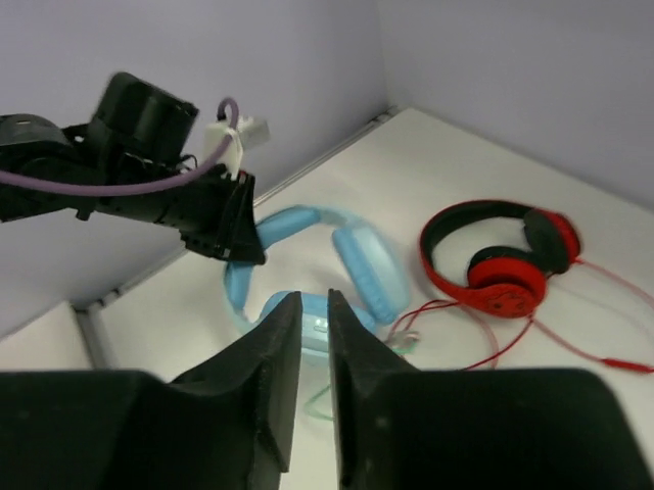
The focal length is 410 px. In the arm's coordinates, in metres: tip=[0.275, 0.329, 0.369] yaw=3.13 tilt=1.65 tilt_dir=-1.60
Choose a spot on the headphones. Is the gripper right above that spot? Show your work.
Headphones: at (507, 276)
Where the gripper would land: below the image
Error right in the image ≈ 0.154 m
Error up in the image ≈ 0.196 m
Image right, in the arm's axes = (cos(yaw), sin(yaw)) = (cos(3.13), sin(3.13)) = (-1.000, 0.012)
Image up, in the arm's axes = (-sin(yaw), cos(yaw)) = (-0.012, -1.000)
Move = error right * image right + error up * image up = 0.154 * (-1.000, 0.012) + 0.196 * (-0.012, -1.000) = (-0.156, -0.194) m
New position = tip + move = (0.275, 0.329) + (-0.156, -0.194) = (0.119, 0.135) m
Distance to move = sqrt((-0.156)^2 + (-0.194)^2) = 0.249 m
Lined up (within 0.02 m)? 0.249 >= 0.02, so no
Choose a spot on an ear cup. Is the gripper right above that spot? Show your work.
Ear cup: at (553, 237)
Where the gripper would land: below the image
Error right in the image ≈ 0.222 m
Error up in the image ≈ 0.248 m
Image right, in the arm's axes = (cos(yaw), sin(yaw)) = (cos(3.13), sin(3.13)) = (-1.000, 0.012)
Image up, in the arm's axes = (-sin(yaw), cos(yaw)) = (-0.012, -1.000)
Move = error right * image right + error up * image up = 0.222 * (-1.000, 0.012) + 0.248 * (-0.012, -1.000) = (-0.225, -0.245) m
New position = tip + move = (0.275, 0.329) + (-0.225, -0.245) = (0.050, 0.084) m
Distance to move = sqrt((-0.225)^2 + (-0.245)^2) = 0.333 m
Lined up (within 0.02 m)? 0.333 >= 0.02, so no
